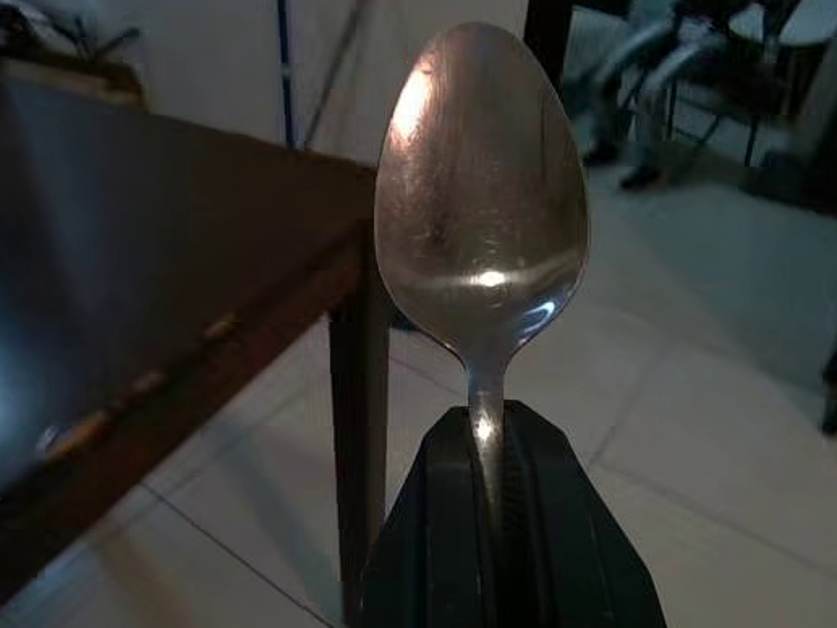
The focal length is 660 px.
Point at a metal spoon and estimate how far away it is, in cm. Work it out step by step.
Position in the image: (481, 201)
Edge pixels: (386, 282), (577, 282)
Span in pixels = 577 - 386 = 191 px
Actual span ~ 3.6 cm
Depth = focal length * actual span / span in pixels = 660 * 3.6 / 191 = 12.4 cm
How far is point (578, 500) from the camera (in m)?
0.080
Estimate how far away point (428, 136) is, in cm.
12.0
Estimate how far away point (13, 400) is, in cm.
25.7
